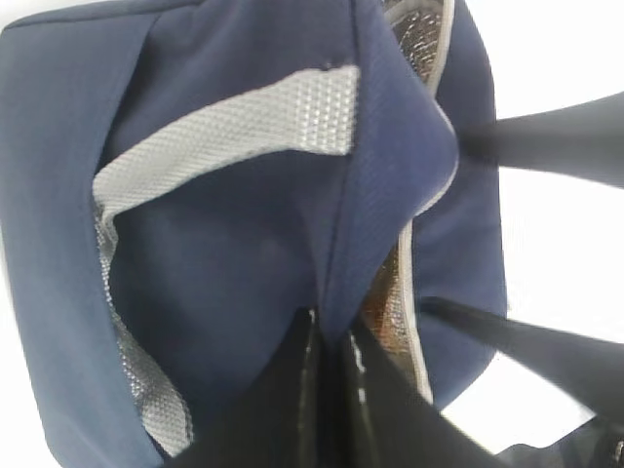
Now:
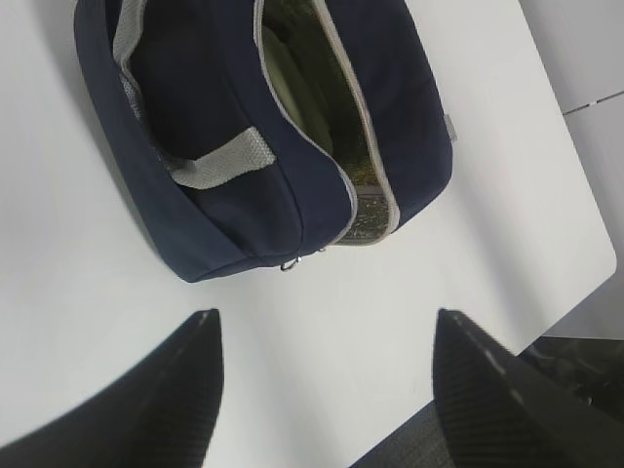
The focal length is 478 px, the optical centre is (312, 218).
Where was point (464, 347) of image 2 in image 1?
on the gripper
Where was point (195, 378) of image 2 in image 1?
on the gripper
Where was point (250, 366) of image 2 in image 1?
hidden
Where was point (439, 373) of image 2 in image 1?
on the gripper
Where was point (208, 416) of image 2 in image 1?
on the gripper
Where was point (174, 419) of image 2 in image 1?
on the gripper
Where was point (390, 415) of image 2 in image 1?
hidden
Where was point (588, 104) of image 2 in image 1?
out of view
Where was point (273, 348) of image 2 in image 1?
hidden
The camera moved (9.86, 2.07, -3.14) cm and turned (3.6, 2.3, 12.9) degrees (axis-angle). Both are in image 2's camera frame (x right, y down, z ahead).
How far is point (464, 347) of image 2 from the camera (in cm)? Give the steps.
Match in image 1: it moves with the camera, so can't triangulate
Depth: about 9.7 cm
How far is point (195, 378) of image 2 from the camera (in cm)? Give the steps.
Match in image 1: it moves with the camera, so can't triangulate
Depth: about 9.7 cm
